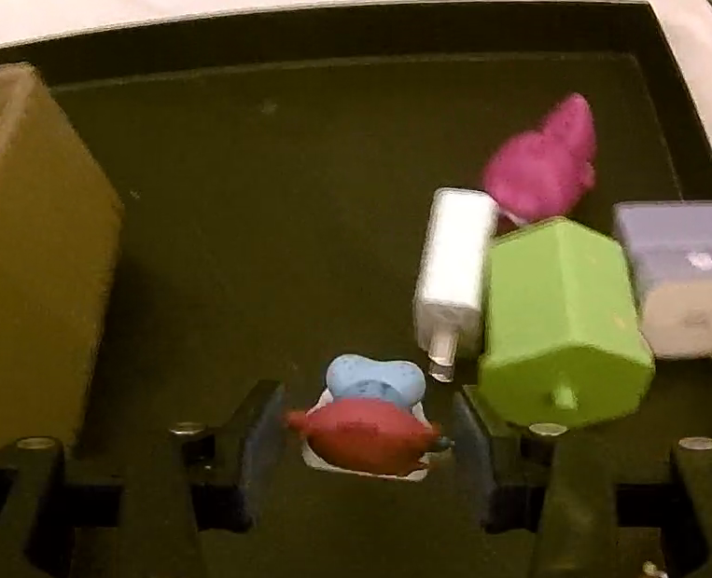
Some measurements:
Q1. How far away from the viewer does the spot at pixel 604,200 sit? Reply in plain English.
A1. The depth is 11.0 inches.

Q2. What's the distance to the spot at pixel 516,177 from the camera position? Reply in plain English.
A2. Depth: 9.8 inches.

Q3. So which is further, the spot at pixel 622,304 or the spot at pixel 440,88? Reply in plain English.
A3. The spot at pixel 440,88 is further away.

